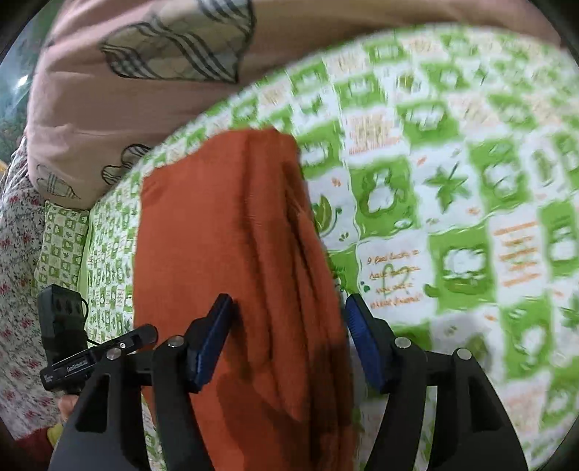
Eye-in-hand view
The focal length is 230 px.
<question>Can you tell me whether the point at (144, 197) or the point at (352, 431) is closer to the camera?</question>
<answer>The point at (352, 431) is closest.</answer>
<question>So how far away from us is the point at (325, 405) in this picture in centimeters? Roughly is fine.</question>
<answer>10cm, roughly.</answer>
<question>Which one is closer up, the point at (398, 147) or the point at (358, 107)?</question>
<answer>Looks like the point at (398, 147).</answer>
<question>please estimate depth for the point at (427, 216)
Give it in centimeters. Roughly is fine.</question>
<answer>11cm.</answer>
